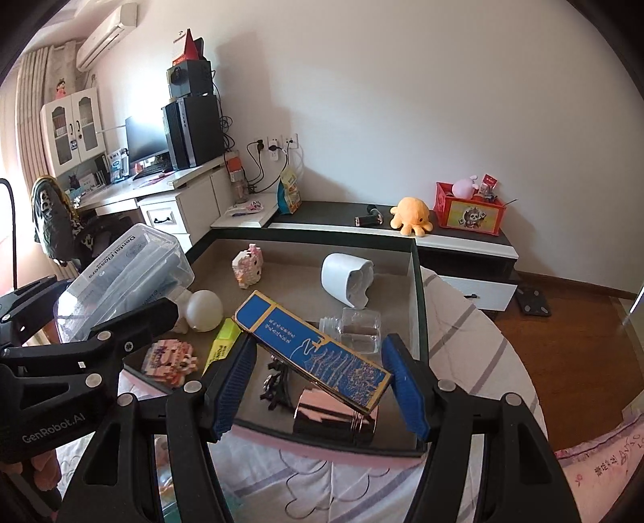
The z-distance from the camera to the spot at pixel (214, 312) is 9 in.
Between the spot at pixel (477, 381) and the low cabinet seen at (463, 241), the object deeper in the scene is the low cabinet seen at (463, 241).
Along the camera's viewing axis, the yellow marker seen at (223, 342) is 9 in out.
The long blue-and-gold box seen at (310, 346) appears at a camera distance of 4 in.
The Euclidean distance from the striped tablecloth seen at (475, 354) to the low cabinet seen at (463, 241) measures 36 in.
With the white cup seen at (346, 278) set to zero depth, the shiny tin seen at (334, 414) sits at -4 in.
